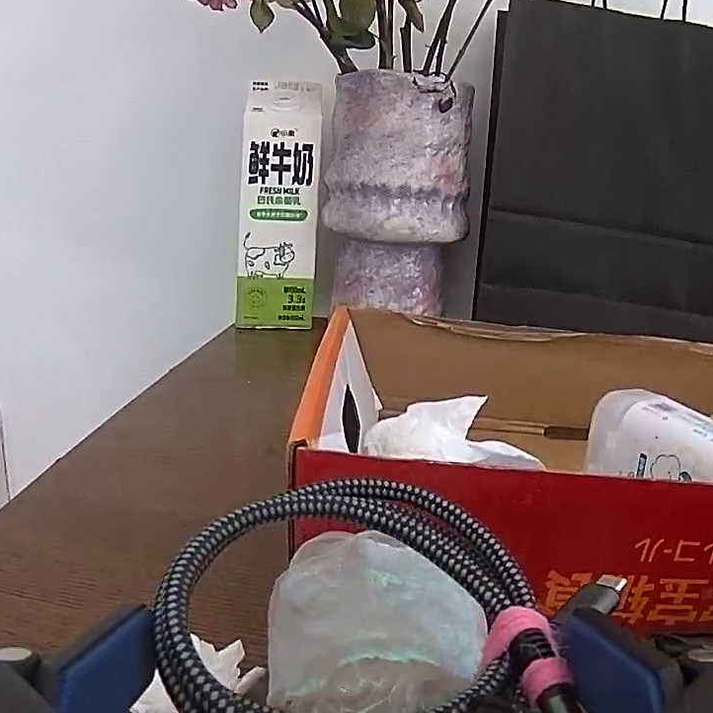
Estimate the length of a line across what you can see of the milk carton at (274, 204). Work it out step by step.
True size ~ 7.0 cm
Edge pixels: (241, 203), (317, 207)
Size in the image = sqrt((317 - 241)**2 + (207 - 203)**2) = 76 px
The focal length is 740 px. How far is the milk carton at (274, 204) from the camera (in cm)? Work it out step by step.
Depth = focal length * true size / size in the image = 740 * 7.0 / 76 = 68.2 cm
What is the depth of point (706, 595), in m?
0.245
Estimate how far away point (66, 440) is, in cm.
88.1
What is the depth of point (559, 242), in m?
0.606
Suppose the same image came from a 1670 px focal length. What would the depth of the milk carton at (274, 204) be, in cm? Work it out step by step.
Depth = focal length * true size / size in the image = 1670 * 7.0 / 76 = 153.8 cm
